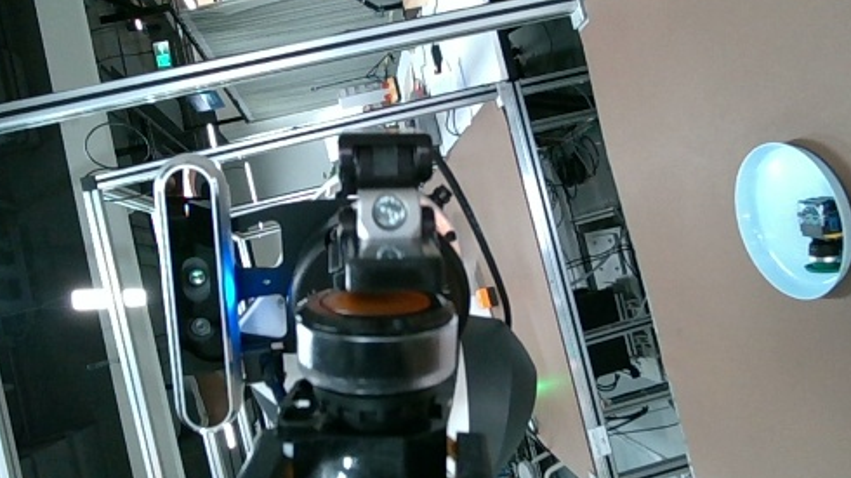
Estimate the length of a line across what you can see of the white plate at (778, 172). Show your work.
True size ~ 17.8 cm
Edge pixels: (794, 146), (794, 296)
Size in pixels = 296 - 146 = 150 px
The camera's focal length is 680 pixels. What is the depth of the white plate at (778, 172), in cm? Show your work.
Distance from the camera = focal length * true size / size in pixels = 680 * 17.8 / 150 = 80.7 cm
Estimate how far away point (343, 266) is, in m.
0.166
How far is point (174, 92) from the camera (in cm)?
116.1
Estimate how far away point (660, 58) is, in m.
1.006
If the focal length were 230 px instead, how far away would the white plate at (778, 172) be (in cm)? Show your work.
Distance from the camera = focal length * true size / size in pixels = 230 * 17.8 / 150 = 27.3 cm
